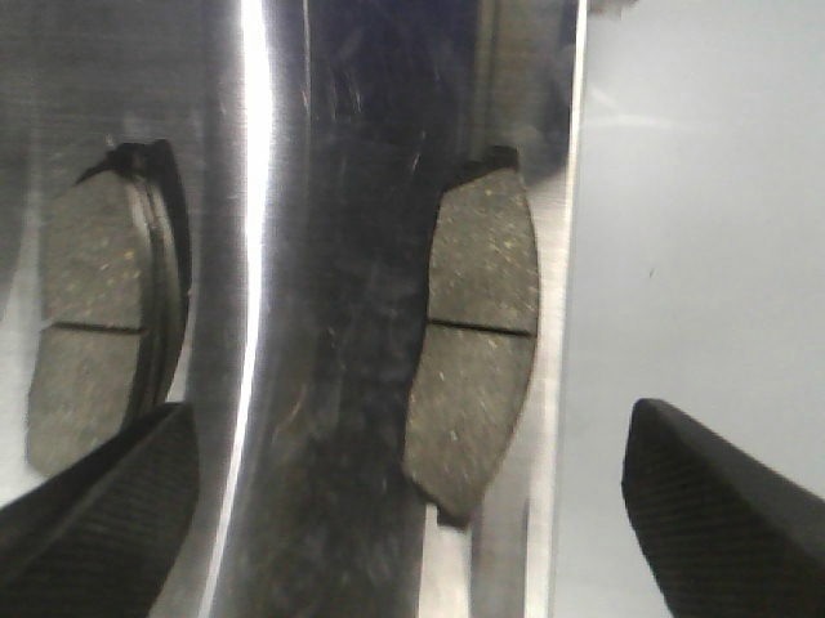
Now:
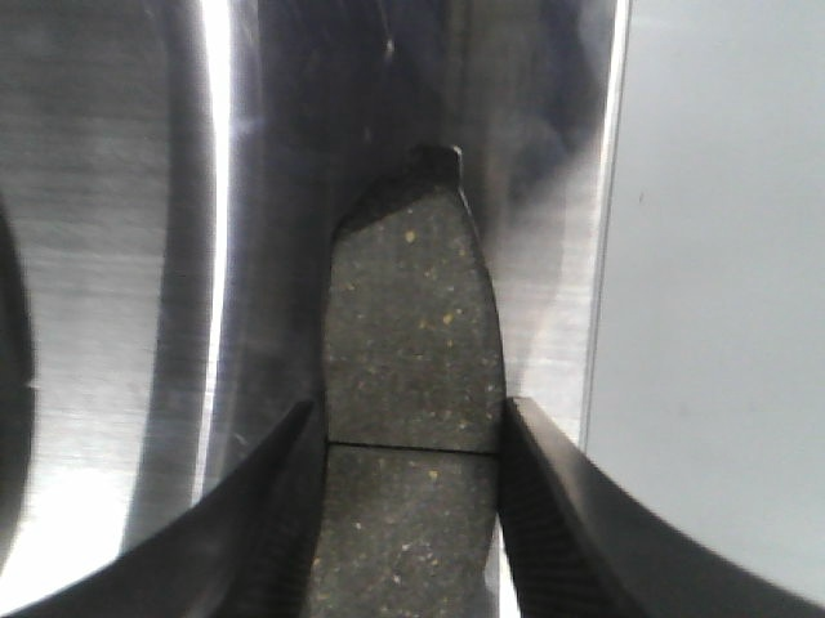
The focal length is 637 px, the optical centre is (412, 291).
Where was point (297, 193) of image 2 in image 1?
[377, 170]
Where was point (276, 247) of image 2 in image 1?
[362, 204]
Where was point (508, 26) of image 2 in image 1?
[513, 72]
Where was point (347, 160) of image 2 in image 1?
[410, 150]
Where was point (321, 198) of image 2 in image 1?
[392, 174]
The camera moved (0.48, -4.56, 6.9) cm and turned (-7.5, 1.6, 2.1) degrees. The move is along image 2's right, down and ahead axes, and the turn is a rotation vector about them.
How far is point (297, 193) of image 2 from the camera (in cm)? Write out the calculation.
Match in image 1: (377, 170)
Lens distortion: small
Corrected for the turn = (377, 170) rotated by (7.5, -1.6, -2.1) degrees = (351, 82)
Parallax in y = 82 - 193 = -111 px
Pixels from centre = 82 - 291 = -209 px
Depth = (focal length * move down - pixels from centre * move ahead) / parallax = (637 * (-4.56) - (-209) * 6.9) / (-111) = (-2904.72 - (-1442.1)) / (-111) = -1462.62 / (-111) = 13.2 cm
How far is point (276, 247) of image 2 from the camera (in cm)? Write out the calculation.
Match in image 1: (362, 204)
Lens distortion: small
Corrected for the turn = (362, 204) rotated by (7.5, -1.6, -2.1) degrees = (338, 119)
Parallax in y = 119 - 247 = -128 px
Pixels from centre = 119 - 291 = -172 px
Depth = (focal length * move down - pixels from centre * move ahead) / parallax = (637 * (-4.56) - (-172) * 6.9) / (-128) = (-2904.72 - (-1186.8)) / (-128) = -1717.92 / (-128) = 13.4 cm
